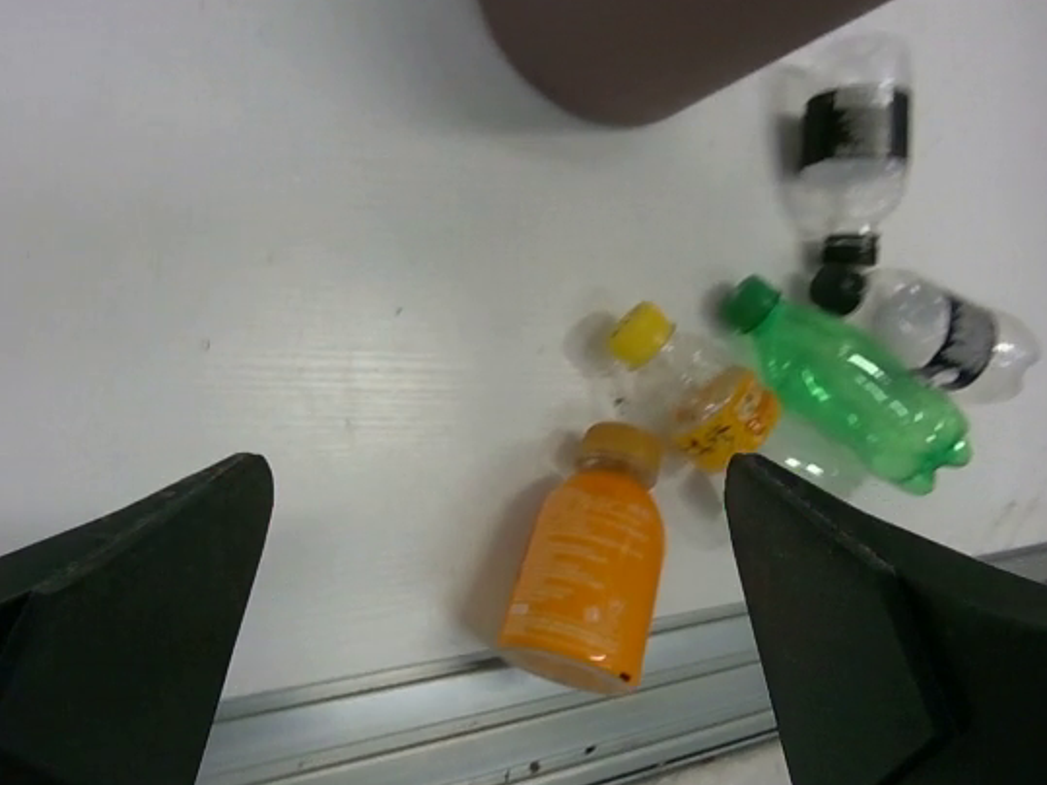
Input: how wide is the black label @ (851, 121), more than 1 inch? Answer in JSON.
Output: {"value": true}
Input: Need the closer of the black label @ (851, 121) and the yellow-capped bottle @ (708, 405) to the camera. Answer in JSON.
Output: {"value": "yellow-capped bottle"}
